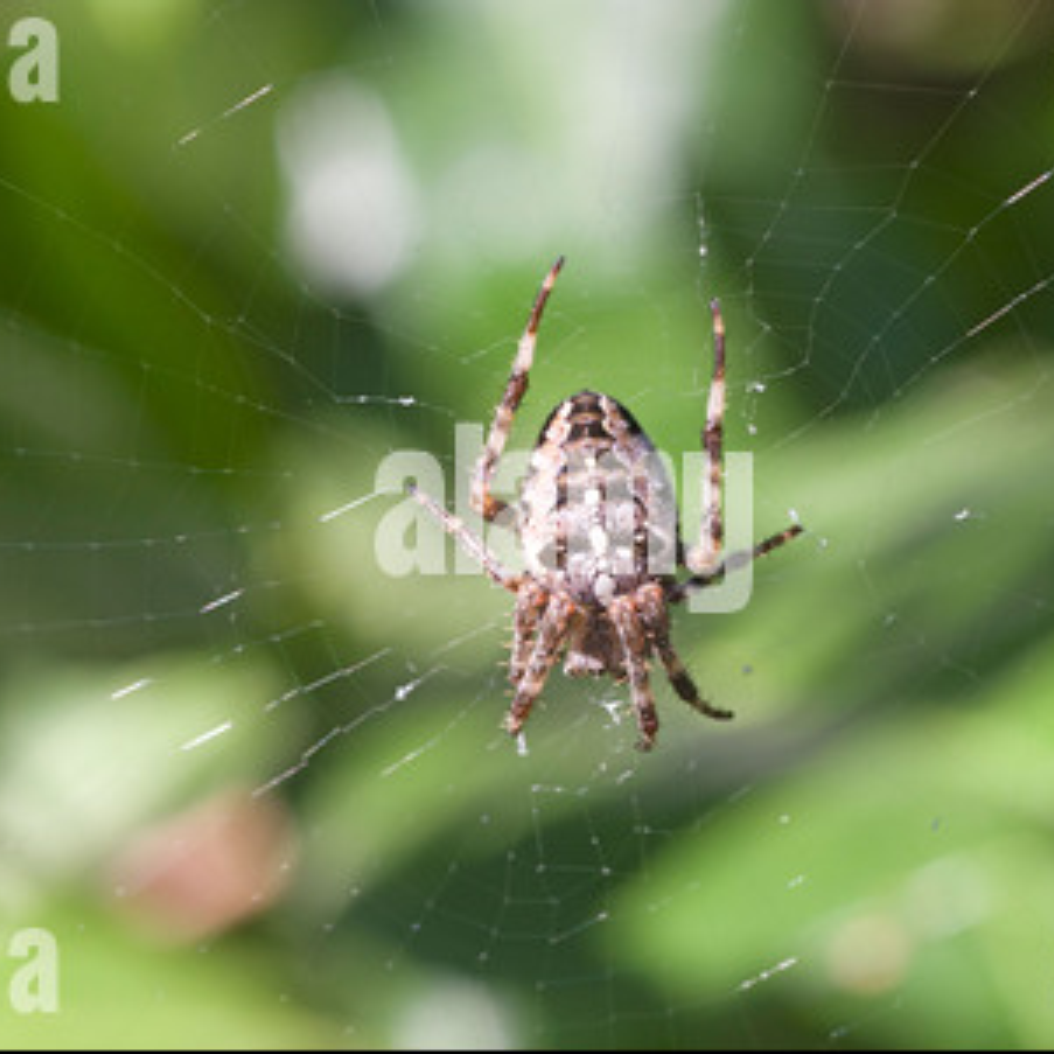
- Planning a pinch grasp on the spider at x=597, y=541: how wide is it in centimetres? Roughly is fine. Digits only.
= 2
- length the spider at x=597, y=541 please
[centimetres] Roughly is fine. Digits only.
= 3
